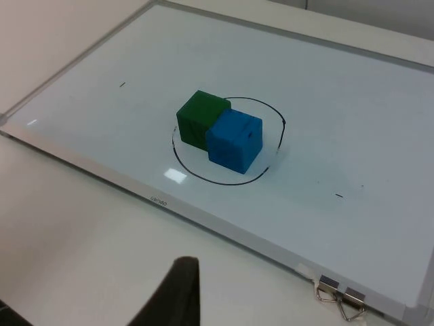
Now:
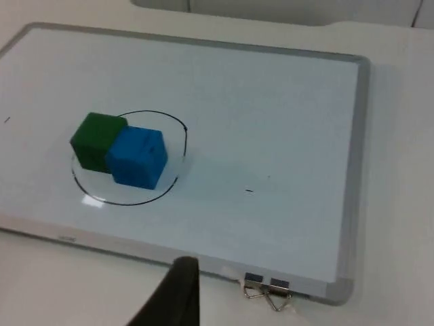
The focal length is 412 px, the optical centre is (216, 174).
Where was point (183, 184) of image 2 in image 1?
[273, 175]
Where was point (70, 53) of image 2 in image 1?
[188, 31]
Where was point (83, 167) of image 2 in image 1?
[182, 140]
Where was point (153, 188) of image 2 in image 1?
[244, 173]
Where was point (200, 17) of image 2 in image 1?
[319, 14]
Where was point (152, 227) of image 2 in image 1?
[236, 209]
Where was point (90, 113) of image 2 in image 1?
[198, 91]
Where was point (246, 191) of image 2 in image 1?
[336, 195]
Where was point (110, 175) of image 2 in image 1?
[206, 152]
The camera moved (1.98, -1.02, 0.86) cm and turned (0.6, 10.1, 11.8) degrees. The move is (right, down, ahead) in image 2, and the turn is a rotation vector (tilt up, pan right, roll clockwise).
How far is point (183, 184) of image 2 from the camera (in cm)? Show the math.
Same point in image 1: (273, 175)
Lens distortion: small
Without the rotation = (273, 175) rotated by (-0.6, -10.1, -11.8) degrees = (200, 175)
Disparity in x = 200 - 183 = 17 px
Pixels from centre = 200 - 216 = -16 px
Depth = (focal length · move right - pixels from centre · move ahead) / disparity = (412 · 1.98 - (-16) · 0.86) / 17 = (815.76 - (-13.76)) / 17 = 829.52 / 17 = 48.8 cm
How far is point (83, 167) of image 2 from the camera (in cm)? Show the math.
Same point in image 1: (182, 140)
Lens distortion: small
Without the rotation = (182, 140) rotated by (-0.6, -10.1, -11.8) degrees = (101, 159)
Disparity in x = 101 - 83 = 18 px
Pixels from centre = 101 - 216 = -115 px
Depth = (focal length · move right - pixels from centre · move ahead) / disparity = (412 · 1.98 - (-115) · 0.86) / 18 = (815.76 - (-98.9)) / 18 = 914.66 / 18 = 50.8 cm
